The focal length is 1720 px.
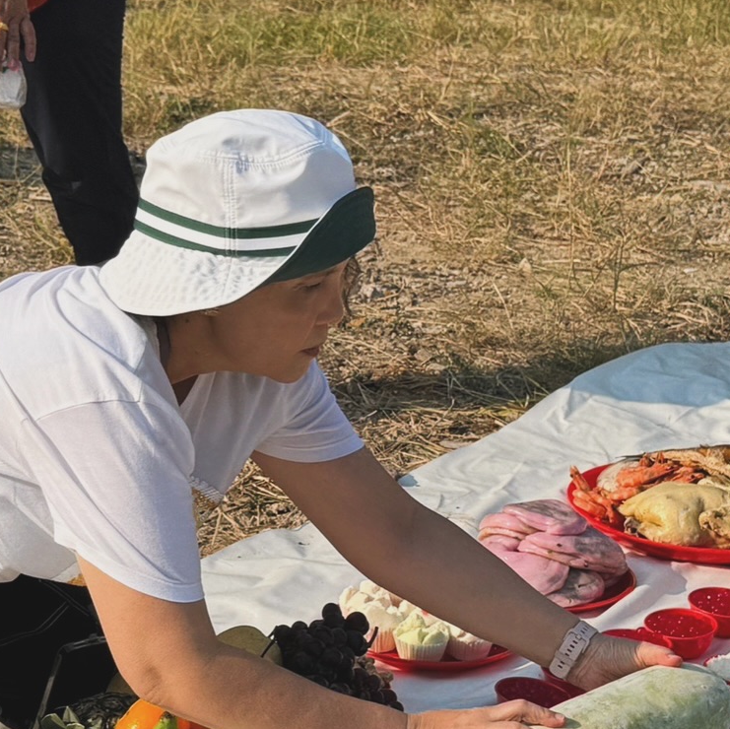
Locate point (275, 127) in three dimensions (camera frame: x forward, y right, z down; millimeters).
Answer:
(2029, -106, -278)

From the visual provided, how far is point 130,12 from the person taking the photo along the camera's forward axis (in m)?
9.03

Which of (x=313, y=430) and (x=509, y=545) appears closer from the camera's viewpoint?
(x=313, y=430)

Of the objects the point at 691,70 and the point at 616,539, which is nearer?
the point at 616,539

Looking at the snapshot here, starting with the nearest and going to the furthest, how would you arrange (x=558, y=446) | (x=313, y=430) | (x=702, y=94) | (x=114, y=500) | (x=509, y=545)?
(x=114, y=500), (x=313, y=430), (x=509, y=545), (x=558, y=446), (x=702, y=94)

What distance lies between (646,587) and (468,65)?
207 inches

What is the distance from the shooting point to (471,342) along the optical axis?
4.87m

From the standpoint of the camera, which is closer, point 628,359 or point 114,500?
point 114,500

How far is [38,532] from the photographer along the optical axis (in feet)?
7.35

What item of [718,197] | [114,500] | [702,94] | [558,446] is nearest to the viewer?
[114,500]

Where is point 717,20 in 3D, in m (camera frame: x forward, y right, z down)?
(8.98, 1.80, -1.76)

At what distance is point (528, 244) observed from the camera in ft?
18.9

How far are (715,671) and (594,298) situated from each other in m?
2.38

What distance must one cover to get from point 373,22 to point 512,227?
3.30 metres

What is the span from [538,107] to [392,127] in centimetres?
73

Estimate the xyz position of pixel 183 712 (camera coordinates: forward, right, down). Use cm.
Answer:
(214, -23, 44)

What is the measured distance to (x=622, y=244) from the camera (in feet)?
18.6

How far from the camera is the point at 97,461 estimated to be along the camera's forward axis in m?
2.06

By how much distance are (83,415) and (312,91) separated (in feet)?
18.9

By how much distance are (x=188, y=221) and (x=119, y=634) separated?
20.2 inches

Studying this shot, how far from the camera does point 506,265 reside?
556cm

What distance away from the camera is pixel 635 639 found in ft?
9.23

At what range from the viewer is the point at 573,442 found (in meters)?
4.05
